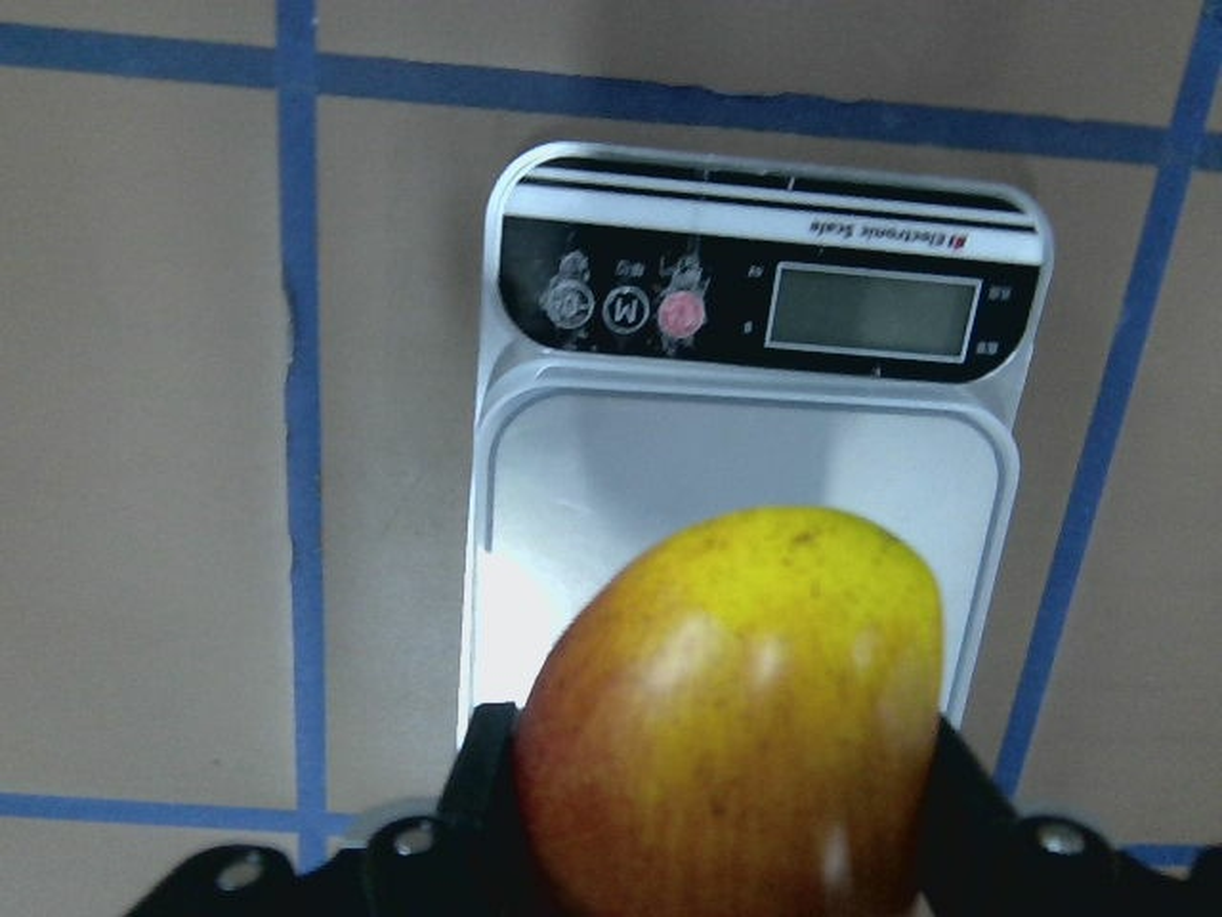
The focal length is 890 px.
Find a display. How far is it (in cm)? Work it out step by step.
Pixel: (842, 310)
Endpoints: (771, 304), (971, 321)
Apparent size = sqrt((971 - 771)^2 + (321 - 304)^2) = 201 px
Actual size ≈ 5.3 cm
Distance from the camera = focal length * actual size / apparent size = 890 * 5.3 / 201 = 23.5 cm
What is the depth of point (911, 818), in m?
0.131
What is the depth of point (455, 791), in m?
0.124
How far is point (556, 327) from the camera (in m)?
0.228
